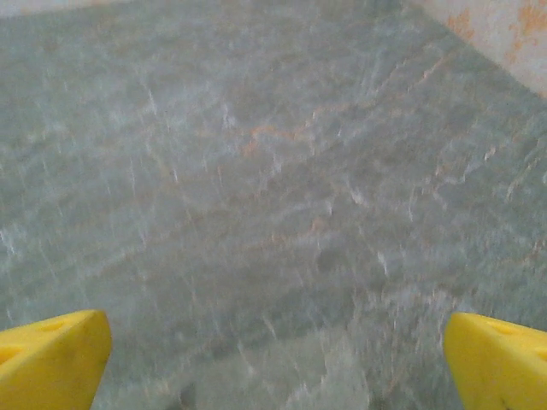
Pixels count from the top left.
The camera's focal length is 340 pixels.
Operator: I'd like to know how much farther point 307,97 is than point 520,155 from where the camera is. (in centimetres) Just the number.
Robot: 4.0
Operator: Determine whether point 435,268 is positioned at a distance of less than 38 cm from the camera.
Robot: Yes.
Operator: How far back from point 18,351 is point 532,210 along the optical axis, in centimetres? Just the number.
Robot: 11.0
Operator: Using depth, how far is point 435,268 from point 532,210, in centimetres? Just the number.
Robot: 7.1
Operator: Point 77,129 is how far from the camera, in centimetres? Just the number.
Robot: 22.8
